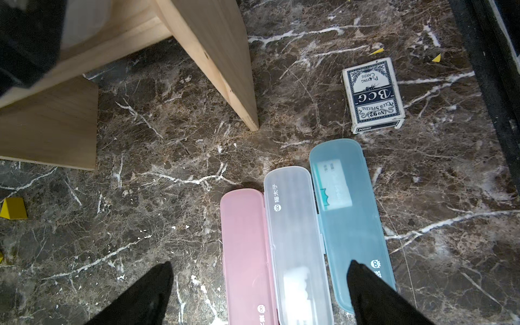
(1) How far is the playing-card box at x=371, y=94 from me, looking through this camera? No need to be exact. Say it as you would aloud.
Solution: twenty-seven centimetres
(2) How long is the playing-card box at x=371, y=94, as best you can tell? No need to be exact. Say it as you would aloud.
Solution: nine centimetres
